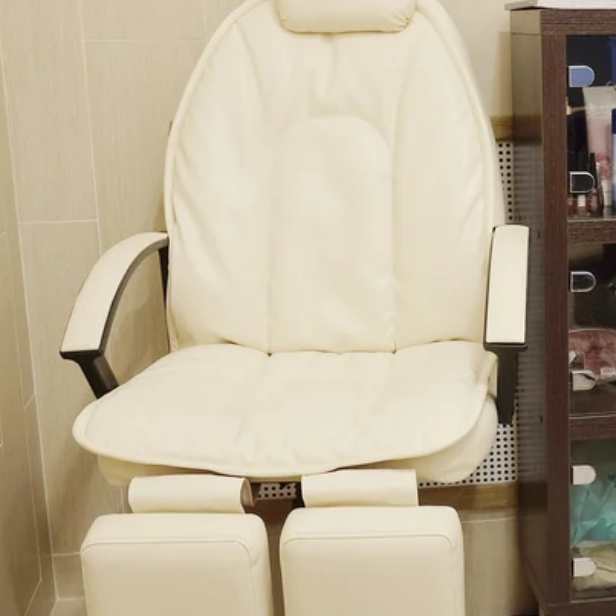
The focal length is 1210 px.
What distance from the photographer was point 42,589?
2291mm

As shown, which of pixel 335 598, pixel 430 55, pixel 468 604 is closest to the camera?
pixel 335 598

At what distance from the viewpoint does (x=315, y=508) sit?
1568 millimetres

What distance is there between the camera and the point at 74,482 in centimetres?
237

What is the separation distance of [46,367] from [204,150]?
0.59 meters

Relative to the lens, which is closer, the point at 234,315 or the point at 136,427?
the point at 136,427

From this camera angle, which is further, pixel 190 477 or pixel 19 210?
pixel 19 210

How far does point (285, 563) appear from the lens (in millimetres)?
1541

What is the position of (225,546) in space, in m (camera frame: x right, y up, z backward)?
(-0.10, -0.30, -1.52)

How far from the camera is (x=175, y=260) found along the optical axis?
6.56 ft

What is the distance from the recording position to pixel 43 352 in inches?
91.2

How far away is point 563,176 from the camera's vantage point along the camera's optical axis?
1.94m

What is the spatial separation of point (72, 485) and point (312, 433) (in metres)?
0.92

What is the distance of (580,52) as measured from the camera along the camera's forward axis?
197 cm

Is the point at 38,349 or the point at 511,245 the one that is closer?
the point at 511,245

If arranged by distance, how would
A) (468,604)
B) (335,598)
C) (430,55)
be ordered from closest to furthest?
(335,598) → (430,55) → (468,604)

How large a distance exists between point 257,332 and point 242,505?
476 mm

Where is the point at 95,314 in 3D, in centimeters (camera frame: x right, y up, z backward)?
(-30, -1, -172)

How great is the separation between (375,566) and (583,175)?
841mm

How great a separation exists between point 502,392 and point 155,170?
2.94 feet

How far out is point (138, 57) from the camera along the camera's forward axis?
2.23m

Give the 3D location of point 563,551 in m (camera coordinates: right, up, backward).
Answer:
(0.44, -0.42, -2.04)

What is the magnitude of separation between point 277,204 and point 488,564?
871mm
